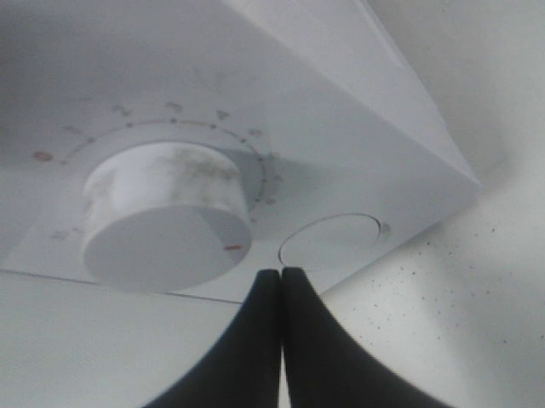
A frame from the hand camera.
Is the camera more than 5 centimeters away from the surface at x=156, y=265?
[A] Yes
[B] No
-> [A] Yes
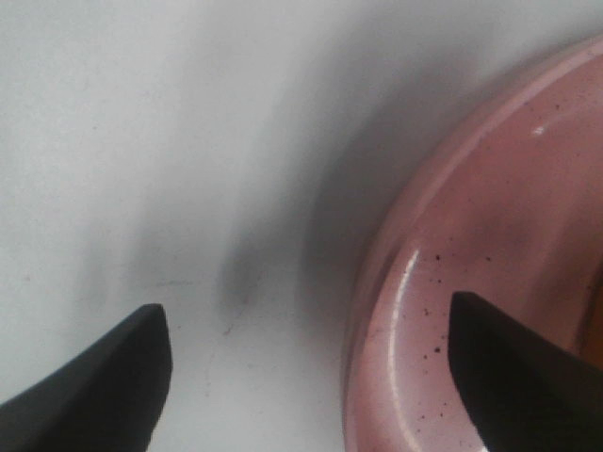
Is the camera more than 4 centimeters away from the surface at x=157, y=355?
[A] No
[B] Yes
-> [B] Yes
